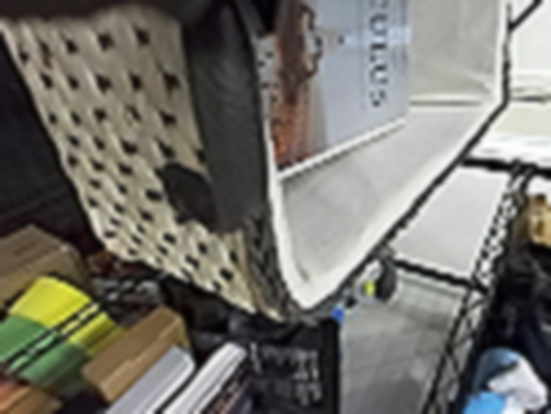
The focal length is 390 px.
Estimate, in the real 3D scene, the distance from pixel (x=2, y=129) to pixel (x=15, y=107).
I get 5.8 cm.
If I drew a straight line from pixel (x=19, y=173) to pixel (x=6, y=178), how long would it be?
About 2.8 cm, straight-line.
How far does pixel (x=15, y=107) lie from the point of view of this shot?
Maybe 90.3 cm.
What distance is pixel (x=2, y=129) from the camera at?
It's roughly 89.0 cm from the lens.
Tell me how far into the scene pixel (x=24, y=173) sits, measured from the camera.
The depth is 94.3 cm.
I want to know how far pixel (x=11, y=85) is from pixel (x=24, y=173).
Looks like 19.9 cm.
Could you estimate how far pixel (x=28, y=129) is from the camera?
Around 93.0 cm.
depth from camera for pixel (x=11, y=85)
Approximately 88.7 cm.
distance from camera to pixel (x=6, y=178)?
I'd estimate 91.7 cm.
